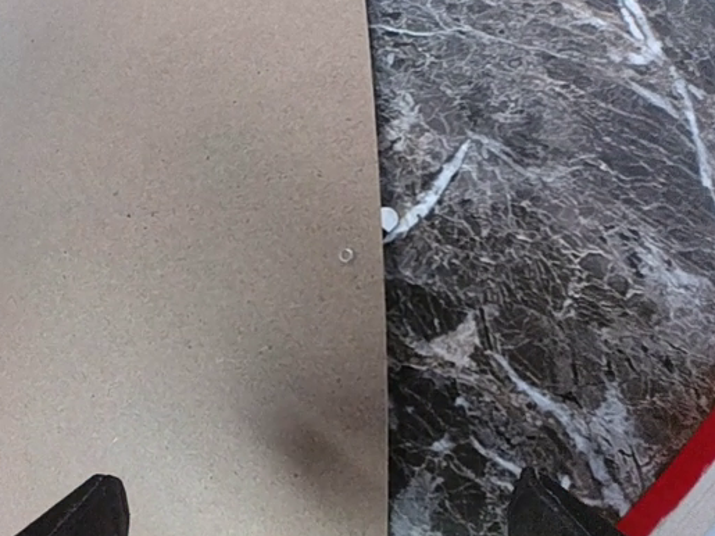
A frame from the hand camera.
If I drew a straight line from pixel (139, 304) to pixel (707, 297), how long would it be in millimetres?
188
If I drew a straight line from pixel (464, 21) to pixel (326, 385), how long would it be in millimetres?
131
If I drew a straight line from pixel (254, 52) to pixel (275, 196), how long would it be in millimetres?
60
